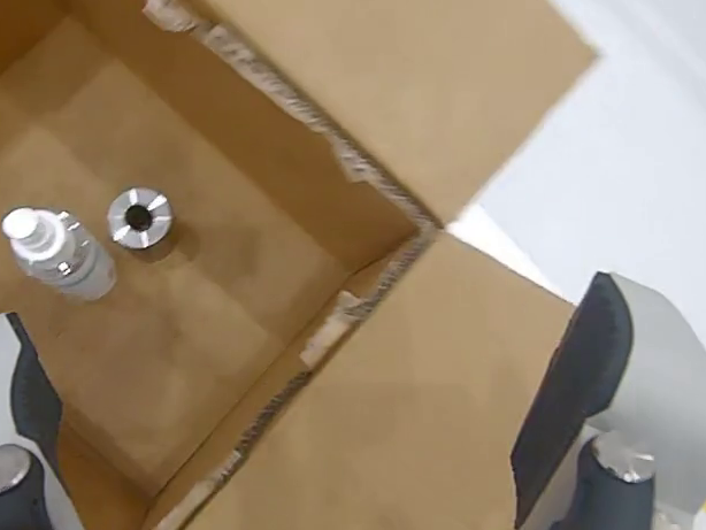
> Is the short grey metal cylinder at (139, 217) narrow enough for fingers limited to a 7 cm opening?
Yes
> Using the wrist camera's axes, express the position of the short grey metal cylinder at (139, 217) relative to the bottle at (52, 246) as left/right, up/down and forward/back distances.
Right 1.8 cm, then up 2.0 cm, then forward 7.7 cm
